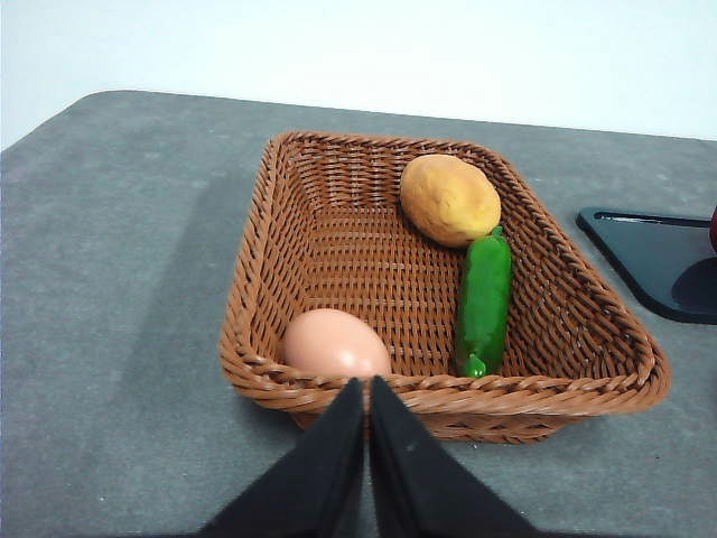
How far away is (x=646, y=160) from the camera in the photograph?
0.652 meters

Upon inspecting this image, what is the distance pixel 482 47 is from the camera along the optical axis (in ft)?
2.191

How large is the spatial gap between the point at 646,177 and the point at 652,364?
456mm

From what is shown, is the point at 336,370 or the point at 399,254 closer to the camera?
the point at 336,370

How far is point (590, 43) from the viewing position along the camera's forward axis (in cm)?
67.4

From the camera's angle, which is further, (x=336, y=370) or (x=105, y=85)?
(x=105, y=85)

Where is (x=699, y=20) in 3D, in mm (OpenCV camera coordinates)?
(436, -327, 665)

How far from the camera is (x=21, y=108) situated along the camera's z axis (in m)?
0.660

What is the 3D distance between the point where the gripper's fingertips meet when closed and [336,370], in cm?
11.0

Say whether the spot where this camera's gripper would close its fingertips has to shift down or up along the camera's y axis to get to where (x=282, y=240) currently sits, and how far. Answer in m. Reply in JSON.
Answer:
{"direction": "up", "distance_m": 0.048}

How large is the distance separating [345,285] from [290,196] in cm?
8.0

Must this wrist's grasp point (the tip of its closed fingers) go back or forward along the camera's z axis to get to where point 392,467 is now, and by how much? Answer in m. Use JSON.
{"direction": "back", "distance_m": 0.038}

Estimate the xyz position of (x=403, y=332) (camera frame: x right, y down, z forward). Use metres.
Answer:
(0.023, 0.039, 0.313)

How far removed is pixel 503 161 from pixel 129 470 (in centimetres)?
33.9

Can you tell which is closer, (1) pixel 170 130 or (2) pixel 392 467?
(2) pixel 392 467

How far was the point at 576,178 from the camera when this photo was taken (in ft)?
1.886

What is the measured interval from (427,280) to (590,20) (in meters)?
0.505

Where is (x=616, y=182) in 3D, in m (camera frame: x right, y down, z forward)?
(0.282, -0.099, 0.577)

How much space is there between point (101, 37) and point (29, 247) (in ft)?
1.275

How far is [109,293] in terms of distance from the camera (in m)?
0.326

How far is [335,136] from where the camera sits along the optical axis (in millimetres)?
425

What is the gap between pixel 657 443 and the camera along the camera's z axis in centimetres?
26.8

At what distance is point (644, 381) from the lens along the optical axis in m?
0.216

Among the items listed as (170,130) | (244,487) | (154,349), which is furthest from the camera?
(170,130)

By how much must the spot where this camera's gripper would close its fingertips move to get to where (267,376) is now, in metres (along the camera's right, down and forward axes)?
(-0.040, 0.012, 0.078)

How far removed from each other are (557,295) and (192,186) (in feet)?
1.082

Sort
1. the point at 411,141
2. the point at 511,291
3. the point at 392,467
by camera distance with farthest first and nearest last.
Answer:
the point at 411,141 → the point at 511,291 → the point at 392,467
